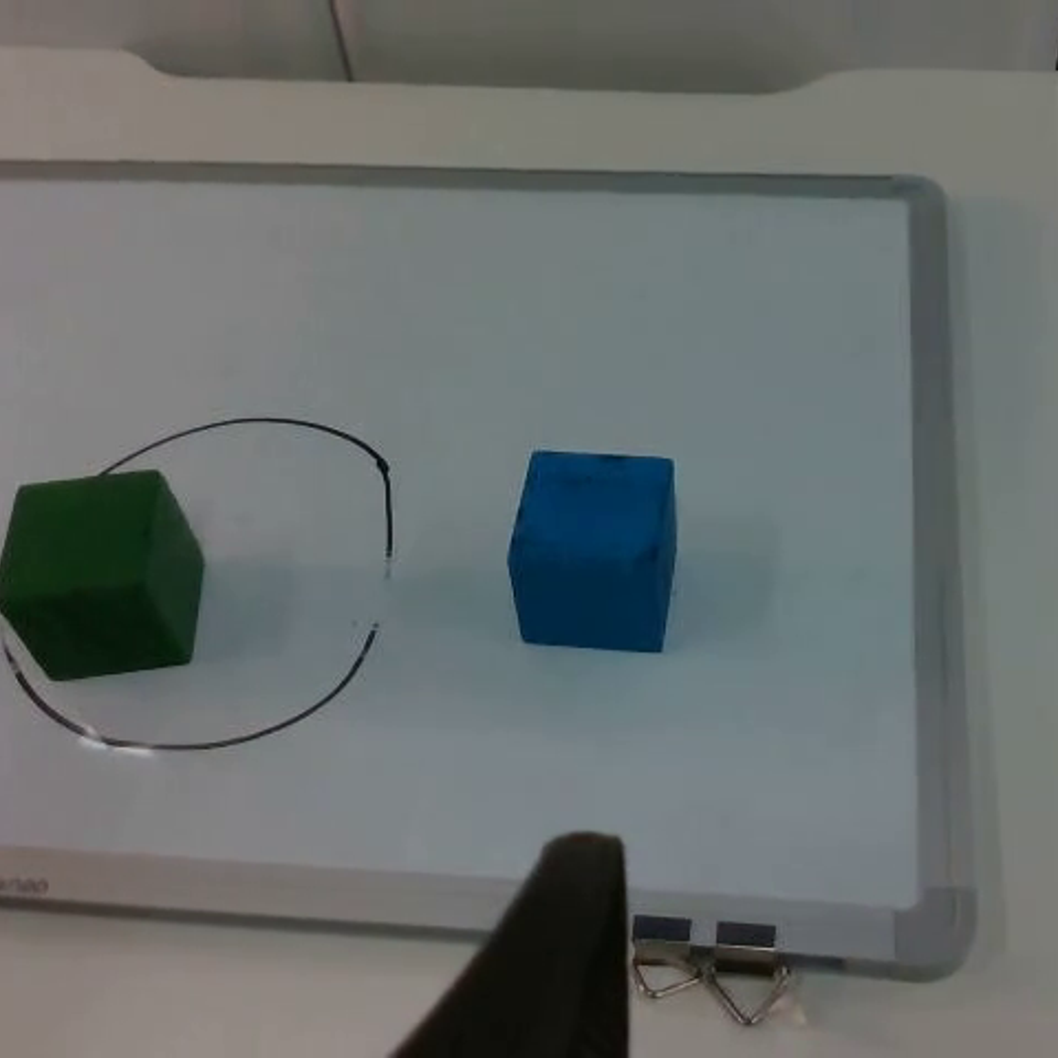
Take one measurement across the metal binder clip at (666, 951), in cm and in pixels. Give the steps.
Real span ≈ 2.2 cm
Edge pixels: (666, 918), (666, 997)
Span in pixels = 997 − 918 = 79 px
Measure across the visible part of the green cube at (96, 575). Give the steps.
Real span ≈ 6.7 cm
Edge pixels: (85, 479), (108, 672)
Span in pixels = √((108 − 85)² + (672 − 479)²) = 194 px
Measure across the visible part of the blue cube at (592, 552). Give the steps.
Real span ≈ 6.8 cm
Edge pixels: (586, 648), (599, 454)
Span in pixels = √((599 − 586)² + (648 − 454)²) = 194 px
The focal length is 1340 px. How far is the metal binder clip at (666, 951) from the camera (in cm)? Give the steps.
Depth = focal length × real span / span in pixels = 1340 × 2.2 / 79 = 37.3 cm
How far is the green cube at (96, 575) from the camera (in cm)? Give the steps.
Depth = focal length × real span / span in pixels = 1340 × 6.7 / 194 = 46.3 cm
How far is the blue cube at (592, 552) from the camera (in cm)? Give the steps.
Depth = focal length × real span / span in pixels = 1340 × 6.8 / 194 = 47.0 cm
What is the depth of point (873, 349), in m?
0.570
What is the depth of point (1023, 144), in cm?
66.8
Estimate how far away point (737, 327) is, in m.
0.583
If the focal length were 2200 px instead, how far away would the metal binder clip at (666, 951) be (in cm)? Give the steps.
Depth = focal length × real span / span in pixels = 2200 × 2.2 / 79 = 61.3 cm
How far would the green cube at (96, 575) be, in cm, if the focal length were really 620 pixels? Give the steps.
Depth = focal length × real span / span in pixels = 620 × 6.7 / 194 = 21.4 cm
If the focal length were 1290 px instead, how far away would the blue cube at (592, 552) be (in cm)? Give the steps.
Depth = focal length × real span / span in pixels = 1290 × 6.8 / 194 = 45.2 cm
